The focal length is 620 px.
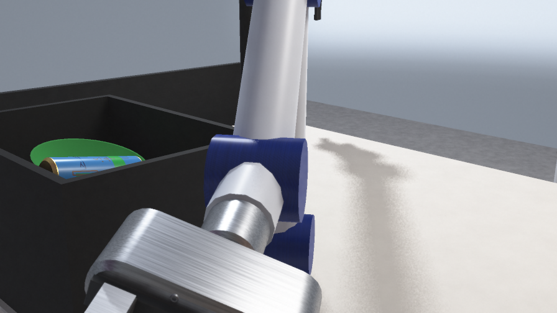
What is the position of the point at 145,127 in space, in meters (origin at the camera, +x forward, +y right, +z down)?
(1.046, -0.223, -0.049)

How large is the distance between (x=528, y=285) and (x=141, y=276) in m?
0.723

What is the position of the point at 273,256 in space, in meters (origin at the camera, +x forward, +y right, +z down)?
(0.676, -0.005, 0.109)

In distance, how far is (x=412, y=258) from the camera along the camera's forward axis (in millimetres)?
992

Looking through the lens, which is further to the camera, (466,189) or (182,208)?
(466,189)

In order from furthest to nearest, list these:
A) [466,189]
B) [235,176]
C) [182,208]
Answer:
[466,189] → [182,208] → [235,176]

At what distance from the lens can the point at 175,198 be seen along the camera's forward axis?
77.0 centimetres

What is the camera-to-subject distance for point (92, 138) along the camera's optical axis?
1107 millimetres

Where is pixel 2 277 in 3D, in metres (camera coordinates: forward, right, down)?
(0.836, -0.370, 0.162)

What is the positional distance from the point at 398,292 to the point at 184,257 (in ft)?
1.909

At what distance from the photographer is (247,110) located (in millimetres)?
520

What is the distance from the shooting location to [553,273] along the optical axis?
94.7 centimetres

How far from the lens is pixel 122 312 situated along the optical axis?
0.330 metres

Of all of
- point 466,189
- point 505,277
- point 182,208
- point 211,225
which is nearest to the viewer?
point 211,225

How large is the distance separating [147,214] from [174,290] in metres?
0.062

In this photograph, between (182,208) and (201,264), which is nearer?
(201,264)

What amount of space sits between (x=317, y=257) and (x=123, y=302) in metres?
0.679

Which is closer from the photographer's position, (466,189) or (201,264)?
(201,264)

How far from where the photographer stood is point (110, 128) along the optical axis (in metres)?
1.127

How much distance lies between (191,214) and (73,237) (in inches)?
6.41

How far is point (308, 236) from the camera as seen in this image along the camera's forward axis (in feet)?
2.204

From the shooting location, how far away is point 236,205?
1.410 feet

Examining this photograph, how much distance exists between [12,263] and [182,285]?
538 mm
